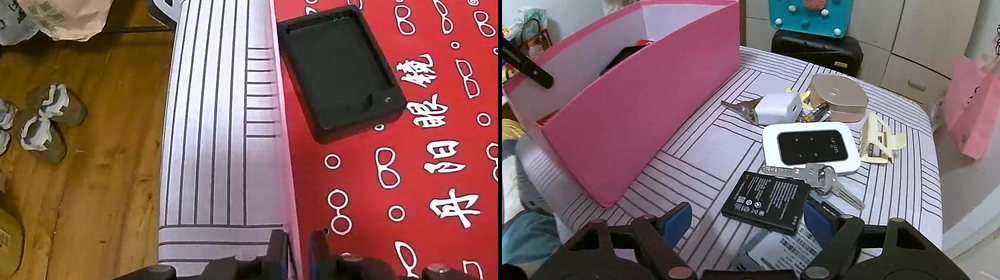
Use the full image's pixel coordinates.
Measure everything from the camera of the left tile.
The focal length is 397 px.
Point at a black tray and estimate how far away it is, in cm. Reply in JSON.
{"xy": [340, 75], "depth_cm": 25.7}
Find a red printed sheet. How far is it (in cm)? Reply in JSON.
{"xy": [475, 165], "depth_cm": 23.0}
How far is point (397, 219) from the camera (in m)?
0.22
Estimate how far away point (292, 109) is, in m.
0.26
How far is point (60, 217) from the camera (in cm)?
89.3
